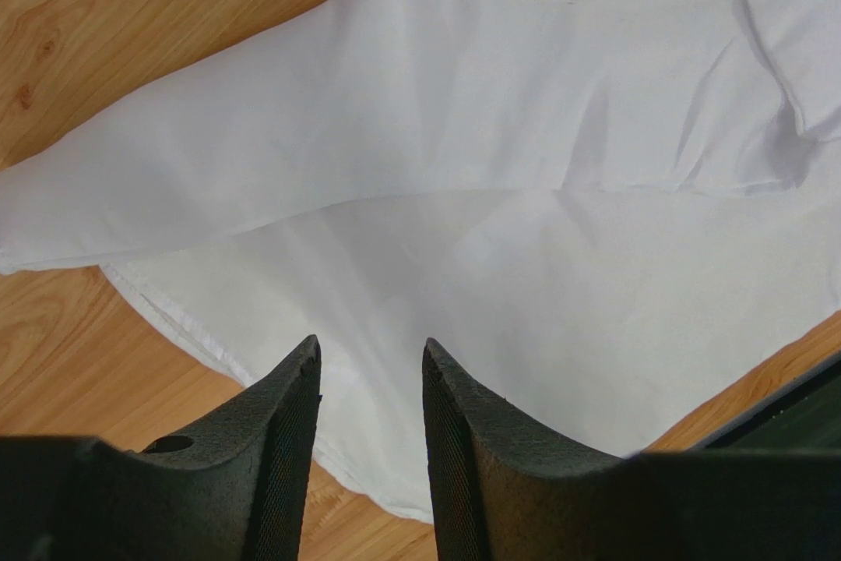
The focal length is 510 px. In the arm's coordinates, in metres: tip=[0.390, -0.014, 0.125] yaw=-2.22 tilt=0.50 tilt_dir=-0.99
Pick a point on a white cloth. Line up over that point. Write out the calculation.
White cloth: at (516, 180)
Spot straight below the gripper: (332, 232)
Error right in the picture ≈ 0.096 m
Error up in the picture ≈ 0.023 m
Picture right, in the arm's axes = (cos(yaw), sin(yaw)) = (cos(-2.22), sin(-2.22)) = (-0.605, -0.797)
Picture up, in the arm's axes = (-sin(yaw), cos(yaw)) = (0.797, -0.605)
Move = error right × picture right + error up × picture up = 0.096 × (-0.605, -0.797) + 0.023 × (0.797, -0.605) = (-0.040, -0.090) m
Target = tip + move = (0.390, -0.014) + (-0.040, -0.090) = (0.350, -0.104) m
Distance to move = √((-0.040)² + (-0.090)²) = 0.098 m
Lined up before moving (within 0.02 m)? 0.098 ≥ 0.02, so no
